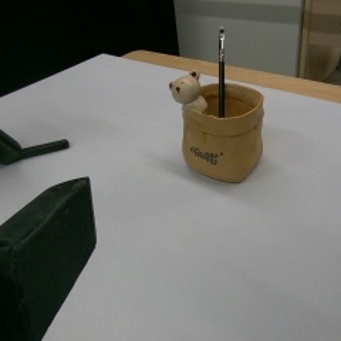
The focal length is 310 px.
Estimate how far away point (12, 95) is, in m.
0.554
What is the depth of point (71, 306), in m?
0.228
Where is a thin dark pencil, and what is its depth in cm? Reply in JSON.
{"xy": [220, 64], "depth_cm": 31.3}
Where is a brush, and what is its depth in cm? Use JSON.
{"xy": [36, 148], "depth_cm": 39.0}
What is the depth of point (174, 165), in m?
0.348
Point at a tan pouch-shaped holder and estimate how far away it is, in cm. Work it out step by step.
Pixel: (223, 134)
Edges: (184, 131), (262, 134)
Apparent size = √((262 - 184)² + (134 - 131)²) = 78 px
True size ≈ 7.6 cm
Distance = focal length · true size / apparent size = 310 · 7.6 / 78 = 30.2 cm
